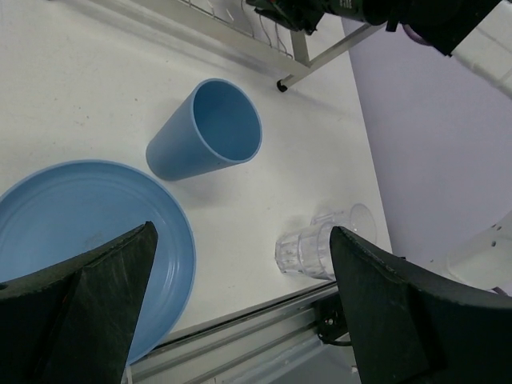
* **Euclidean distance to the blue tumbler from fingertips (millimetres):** 250
